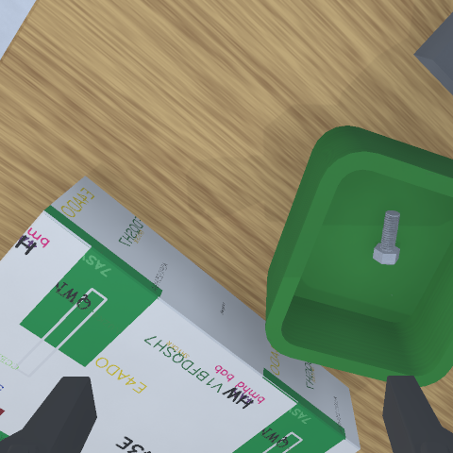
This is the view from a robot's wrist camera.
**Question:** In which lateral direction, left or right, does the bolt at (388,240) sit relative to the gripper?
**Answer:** right

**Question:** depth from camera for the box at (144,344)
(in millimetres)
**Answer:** 228 mm

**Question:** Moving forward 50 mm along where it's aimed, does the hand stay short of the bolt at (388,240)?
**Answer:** yes

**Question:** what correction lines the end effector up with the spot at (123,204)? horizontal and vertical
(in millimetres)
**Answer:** left: 71 mm; up: 22 mm

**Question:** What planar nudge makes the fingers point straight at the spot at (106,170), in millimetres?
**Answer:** left: 77 mm; up: 41 mm

